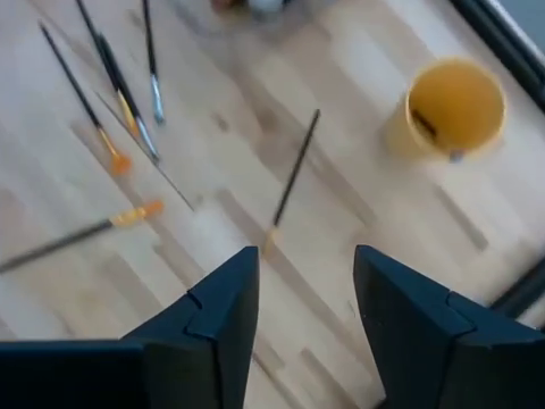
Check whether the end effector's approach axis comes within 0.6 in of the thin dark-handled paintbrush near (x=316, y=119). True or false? false
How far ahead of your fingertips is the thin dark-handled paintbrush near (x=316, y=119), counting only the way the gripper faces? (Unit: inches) 12.1 in more.
